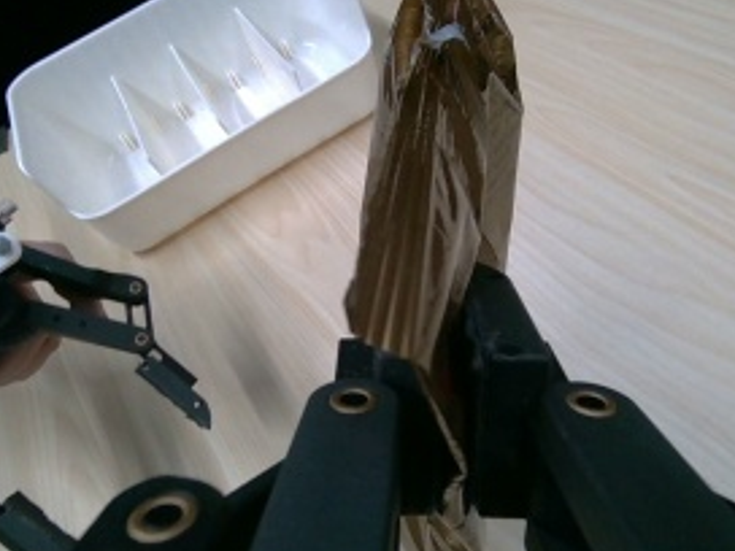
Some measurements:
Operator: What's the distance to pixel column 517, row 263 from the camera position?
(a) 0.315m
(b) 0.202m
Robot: (a) 0.315m
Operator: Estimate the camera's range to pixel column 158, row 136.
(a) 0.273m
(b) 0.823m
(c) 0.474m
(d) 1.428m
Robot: (c) 0.474m
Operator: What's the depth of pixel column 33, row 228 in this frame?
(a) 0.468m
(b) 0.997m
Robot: (a) 0.468m
